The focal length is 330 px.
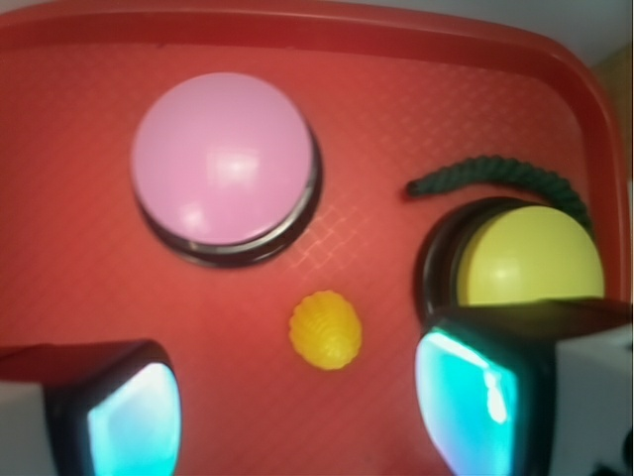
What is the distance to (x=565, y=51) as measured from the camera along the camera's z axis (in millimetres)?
164

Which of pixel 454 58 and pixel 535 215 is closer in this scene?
pixel 535 215

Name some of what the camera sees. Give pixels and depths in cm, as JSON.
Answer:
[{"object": "pink button", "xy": [223, 159], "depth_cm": 12.4}]

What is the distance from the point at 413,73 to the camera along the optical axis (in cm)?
16.9

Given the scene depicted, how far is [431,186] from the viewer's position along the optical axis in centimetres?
15.0

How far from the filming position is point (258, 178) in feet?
0.408

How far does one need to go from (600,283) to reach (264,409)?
163 mm

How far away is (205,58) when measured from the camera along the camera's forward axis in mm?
163

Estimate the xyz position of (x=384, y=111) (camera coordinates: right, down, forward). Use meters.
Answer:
(0.043, -0.068, 0.166)

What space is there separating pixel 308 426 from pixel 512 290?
10.9 centimetres

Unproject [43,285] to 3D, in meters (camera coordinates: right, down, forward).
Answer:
(-0.124, 0.020, 0.149)

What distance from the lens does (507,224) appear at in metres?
0.130

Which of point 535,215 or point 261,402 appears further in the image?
point 261,402

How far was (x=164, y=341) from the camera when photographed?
0.495 ft

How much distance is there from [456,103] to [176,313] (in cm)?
17.8

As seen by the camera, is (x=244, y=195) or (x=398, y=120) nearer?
(x=244, y=195)

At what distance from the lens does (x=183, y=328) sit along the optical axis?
0.499 feet

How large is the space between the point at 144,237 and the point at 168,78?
81 millimetres
